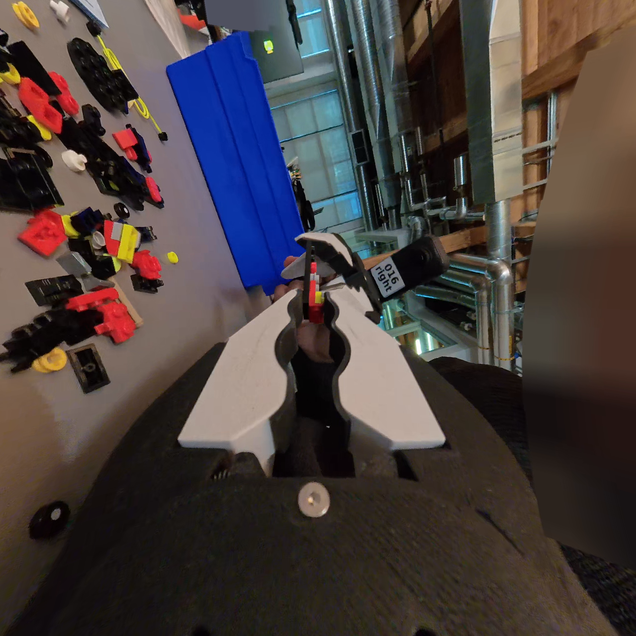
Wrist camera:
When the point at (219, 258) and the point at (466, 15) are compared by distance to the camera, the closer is the point at (219, 258).
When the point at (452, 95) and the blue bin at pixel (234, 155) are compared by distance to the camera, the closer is the blue bin at pixel (234, 155).
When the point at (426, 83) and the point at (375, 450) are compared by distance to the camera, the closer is the point at (375, 450).
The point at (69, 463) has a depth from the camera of 3.2 in.
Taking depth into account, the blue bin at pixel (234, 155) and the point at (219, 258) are 5.4 in apart.
